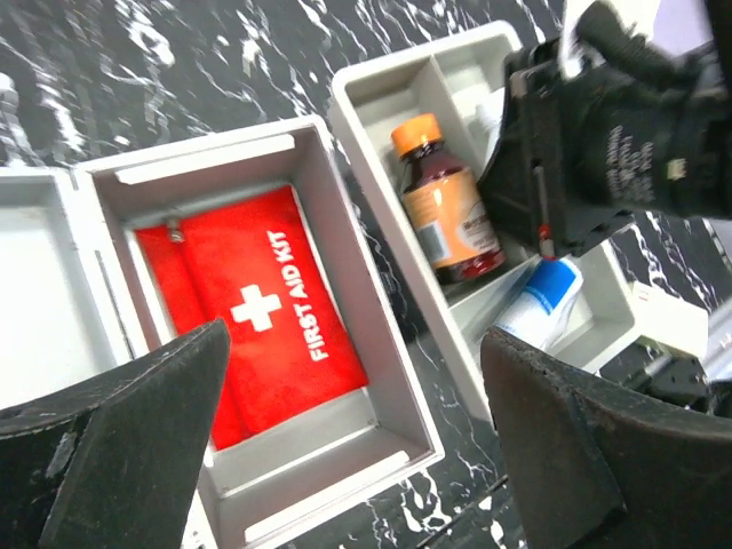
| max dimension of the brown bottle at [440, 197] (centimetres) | 10.1 |
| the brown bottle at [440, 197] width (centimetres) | 4.2 |
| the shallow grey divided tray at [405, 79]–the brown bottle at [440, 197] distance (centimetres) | 9.5 |
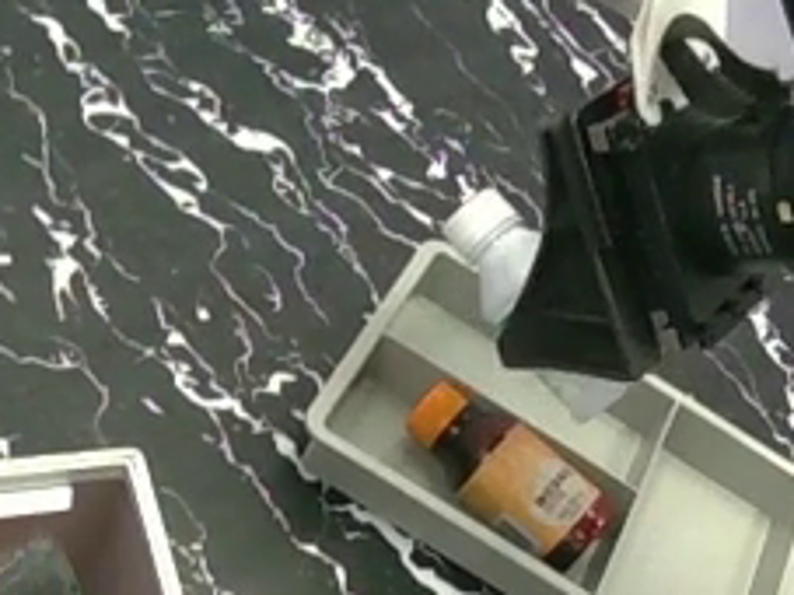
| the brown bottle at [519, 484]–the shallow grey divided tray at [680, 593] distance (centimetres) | 11.3 |
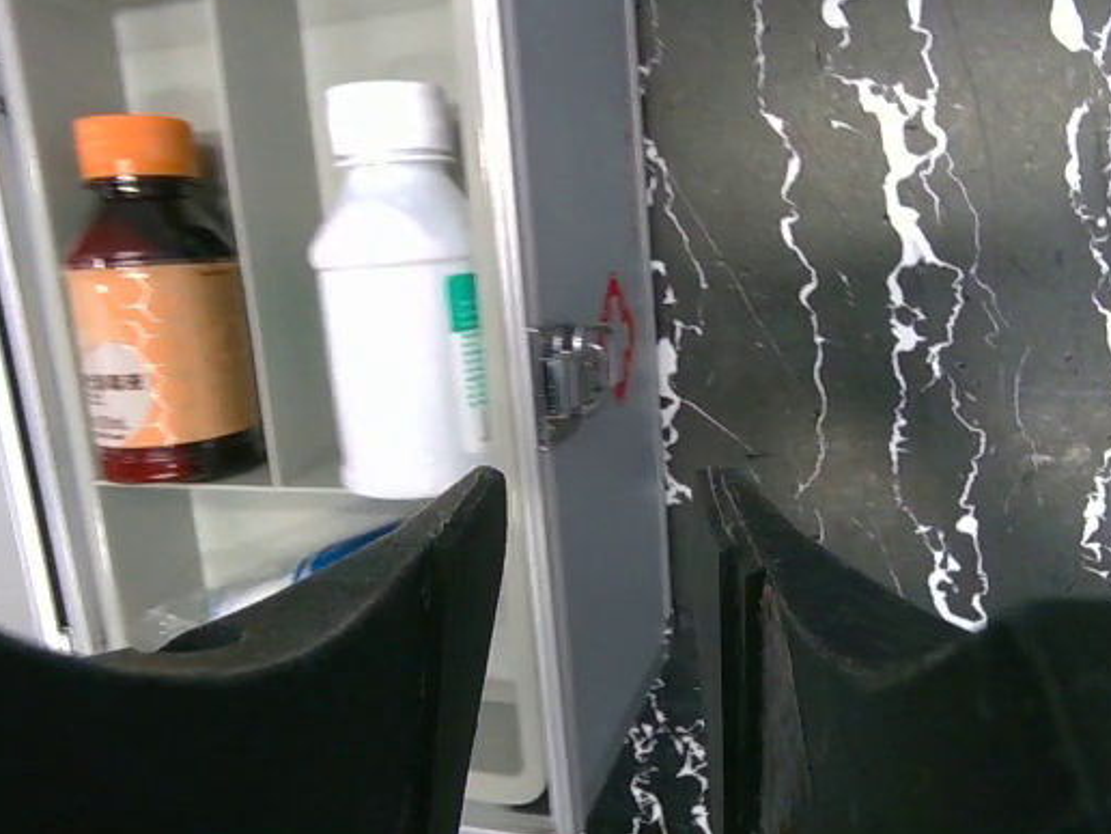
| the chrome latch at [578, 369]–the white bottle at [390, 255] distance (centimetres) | 5.1 |
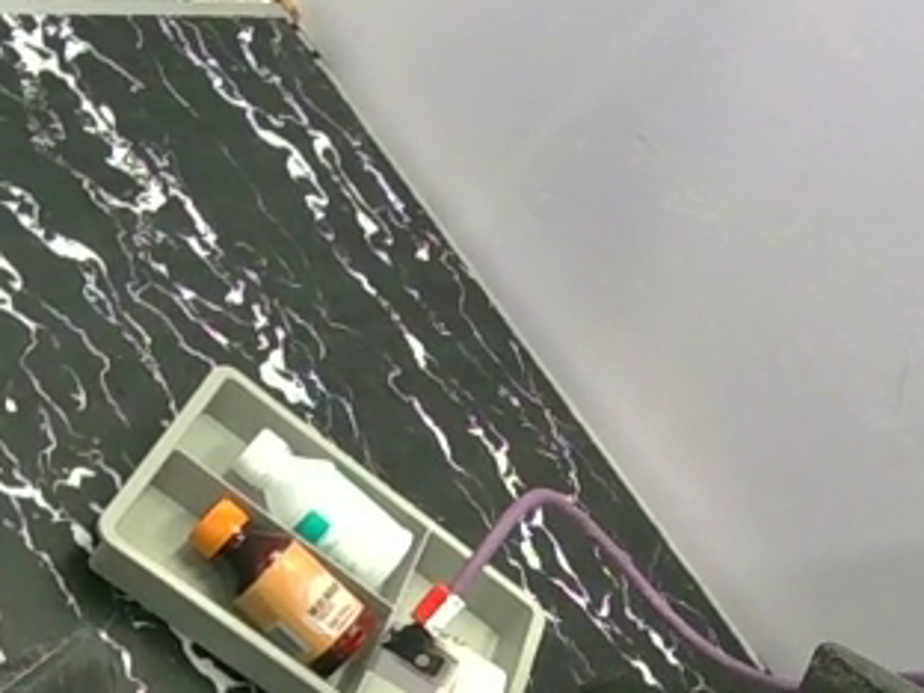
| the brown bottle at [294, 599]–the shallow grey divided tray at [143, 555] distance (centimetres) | 7.8 |
